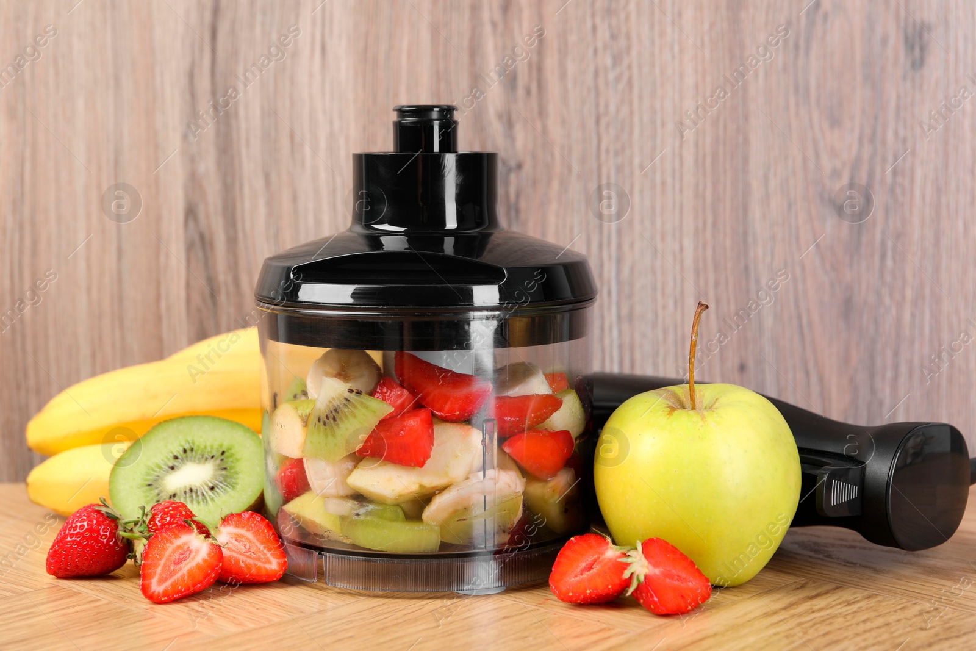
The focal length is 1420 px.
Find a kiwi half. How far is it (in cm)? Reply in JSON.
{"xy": [190, 468], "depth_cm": 58.4}
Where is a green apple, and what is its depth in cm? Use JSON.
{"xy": [701, 473], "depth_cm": 51.5}
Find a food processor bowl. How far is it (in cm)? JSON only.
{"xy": [427, 382], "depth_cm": 51.2}
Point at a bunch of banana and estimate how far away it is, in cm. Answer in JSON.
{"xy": [136, 410], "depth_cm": 64.4}
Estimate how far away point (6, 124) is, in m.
0.744
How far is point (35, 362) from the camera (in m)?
0.761
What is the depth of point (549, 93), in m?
0.733
